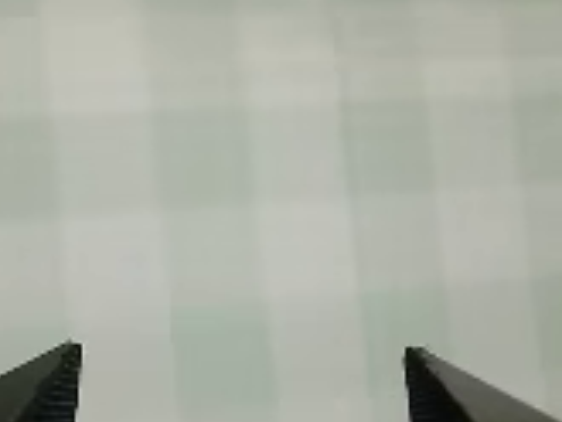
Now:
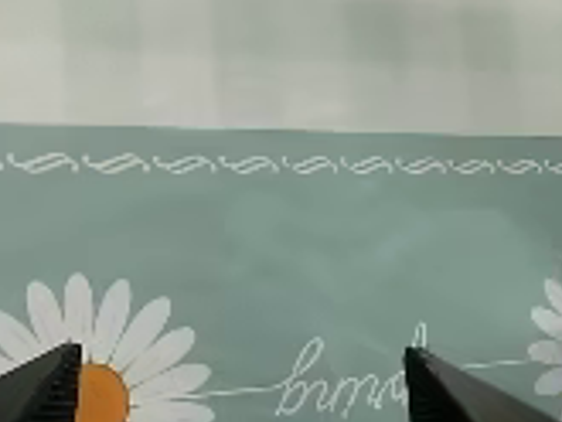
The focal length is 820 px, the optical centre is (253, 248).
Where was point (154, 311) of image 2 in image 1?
out of view
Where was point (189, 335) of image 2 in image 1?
out of view
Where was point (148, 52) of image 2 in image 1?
[287, 390]
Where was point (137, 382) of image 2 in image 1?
out of view
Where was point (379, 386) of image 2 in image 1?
out of view
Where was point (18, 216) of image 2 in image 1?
out of view
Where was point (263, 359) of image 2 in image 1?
out of view
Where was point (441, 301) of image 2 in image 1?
out of view
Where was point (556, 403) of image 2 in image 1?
out of view
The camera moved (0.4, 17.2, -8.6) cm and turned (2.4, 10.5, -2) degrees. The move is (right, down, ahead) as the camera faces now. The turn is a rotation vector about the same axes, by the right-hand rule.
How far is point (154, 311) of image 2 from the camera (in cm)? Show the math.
In image 1: out of view, so can't triangulate
Estimated depth ≈ 39.5 cm
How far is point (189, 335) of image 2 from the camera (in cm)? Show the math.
In image 1: out of view, so can't triangulate
Estimated depth ≈ 39.9 cm
